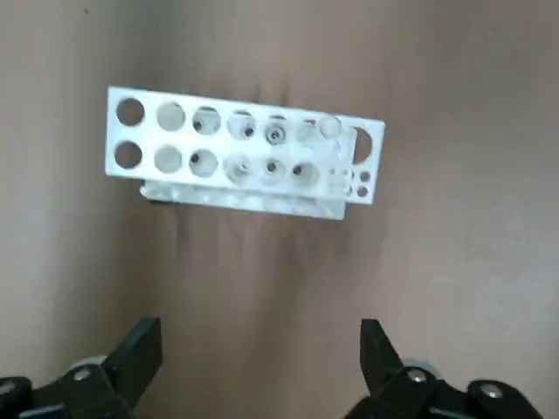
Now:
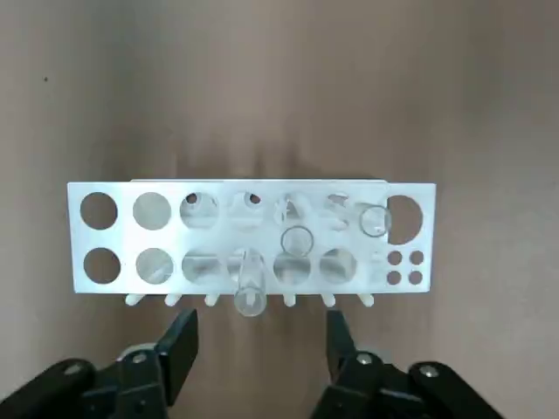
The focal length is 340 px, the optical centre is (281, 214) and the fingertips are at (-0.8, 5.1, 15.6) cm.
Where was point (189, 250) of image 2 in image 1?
[196, 150]
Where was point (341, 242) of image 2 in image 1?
[309, 157]
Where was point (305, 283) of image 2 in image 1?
[279, 185]
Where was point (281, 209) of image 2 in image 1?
[268, 127]
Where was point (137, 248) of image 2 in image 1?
[156, 143]
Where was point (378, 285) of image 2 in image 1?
[334, 194]
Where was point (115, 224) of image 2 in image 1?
[141, 123]
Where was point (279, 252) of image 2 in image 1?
[263, 160]
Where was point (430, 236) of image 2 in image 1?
[376, 161]
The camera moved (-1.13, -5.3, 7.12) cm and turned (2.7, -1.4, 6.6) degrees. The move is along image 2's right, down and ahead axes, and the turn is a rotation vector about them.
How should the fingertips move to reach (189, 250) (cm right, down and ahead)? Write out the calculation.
In image 1: (196, 150)
Lens distortion: small
Without the rotation = (196, 150) rotated by (-2.7, 1.4, -6.6) degrees = (200, 176)
Shift in y = 176 - 250 = -74 px
Pixels from centre = 176 - 214 = -38 px
Depth = (focal length * move down - pixels from centre * move ahead) / shift = (340 * (-5.3) - (-38) * 7.12) / (-74) = (-1802 - (-270.56)) / (-74) = -1531.44 / (-74) = 20.7 cm
Right of the camera = (x - centre x) * depth / focal length = (189 - 281) * 20.7 / 340 = -5.6 cm
Down from the camera = (y - centre y) * depth / focal length = (250 - 214) * 20.7 / 340 = 2.2 cm
Offset = (right, down, depth) - fingertips = (-5.6, 2.2, 20.7) - (-0.8, 5.1, 15.6) = (-4.8, -2.9, 5.1) cm
Between the fingers? no
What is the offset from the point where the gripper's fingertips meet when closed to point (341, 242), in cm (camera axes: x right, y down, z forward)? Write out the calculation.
In image 1: (309, 157)
Lens distortion: small
Without the rotation = (309, 157) rotated by (-2.7, 1.4, -6.6) degrees = (311, 170)
Shift in y = 170 - 242 = -72 px
Pixels from centre = 170 - 214 = -44 px
Depth = (focal length * move down - pixels from centre * move ahead) / shift = (340 * (-5.3) - (-44) * 7.12) / (-72) = (-1802 - (-313.28)) / (-72) = -1488.72 / (-72) = 20.7 cm
Right of the camera = (x - centre x) * depth / focal length = (341 - 281) * 20.7 / 340 = 3.7 cm
Down from the camera = (y - centre y) * depth / focal length = (242 - 214) * 20.7 / 340 = 1.7 cm
Offset = (right, down, depth) - fingertips = (3.7, 1.7, 20.7) - (-0.8, 5.1, 15.6) = (4.5, -3.4, 5.1) cm
Between the fingers? no
